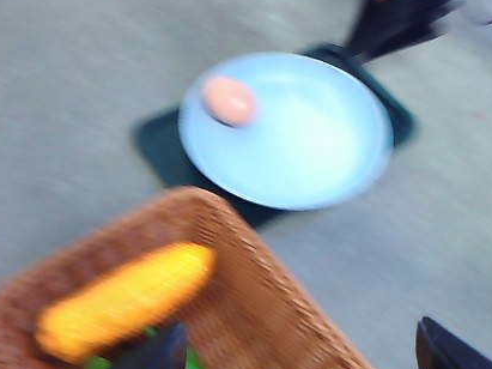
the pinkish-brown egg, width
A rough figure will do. 0.06 metres, roughly.
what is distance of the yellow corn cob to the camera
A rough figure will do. Depth: 0.40 metres.
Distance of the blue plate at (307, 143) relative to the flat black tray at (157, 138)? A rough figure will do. ~0.15 metres
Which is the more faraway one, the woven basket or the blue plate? The blue plate, by depth.
